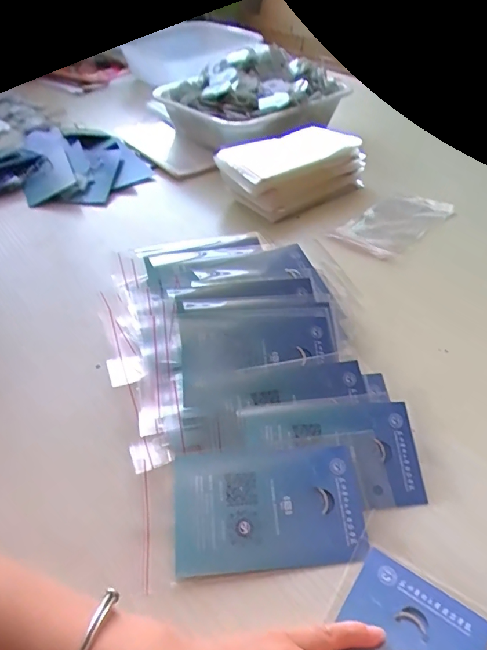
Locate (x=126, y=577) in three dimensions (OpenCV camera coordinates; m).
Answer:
(-0.079, 0.171, 0.305)

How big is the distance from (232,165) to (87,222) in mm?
233

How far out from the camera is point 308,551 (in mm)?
314

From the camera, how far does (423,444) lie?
36.5 cm

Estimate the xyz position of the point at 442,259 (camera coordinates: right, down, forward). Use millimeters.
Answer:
(269, -89, 609)

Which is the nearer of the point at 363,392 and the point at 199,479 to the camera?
the point at 199,479

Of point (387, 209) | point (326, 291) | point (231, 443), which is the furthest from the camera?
point (387, 209)

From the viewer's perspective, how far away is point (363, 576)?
30.4 cm

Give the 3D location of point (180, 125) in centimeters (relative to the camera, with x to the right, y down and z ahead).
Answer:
(-12.1, -38.5, 86.7)

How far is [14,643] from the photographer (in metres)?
0.243

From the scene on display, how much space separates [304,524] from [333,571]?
0.115ft

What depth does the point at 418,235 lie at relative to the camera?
637mm

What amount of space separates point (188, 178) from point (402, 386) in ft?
1.761

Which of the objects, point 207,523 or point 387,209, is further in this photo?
point 387,209

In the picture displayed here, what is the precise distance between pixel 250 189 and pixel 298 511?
454 mm

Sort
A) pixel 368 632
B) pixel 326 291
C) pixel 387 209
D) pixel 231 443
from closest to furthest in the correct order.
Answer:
pixel 368 632, pixel 231 443, pixel 326 291, pixel 387 209

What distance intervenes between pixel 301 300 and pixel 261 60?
657 mm

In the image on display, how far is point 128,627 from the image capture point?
24.5 centimetres

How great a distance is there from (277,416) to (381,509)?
0.337 feet

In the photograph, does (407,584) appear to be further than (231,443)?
No

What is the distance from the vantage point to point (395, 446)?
361mm

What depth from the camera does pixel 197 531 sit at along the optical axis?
315 millimetres

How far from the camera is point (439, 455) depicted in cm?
36.1
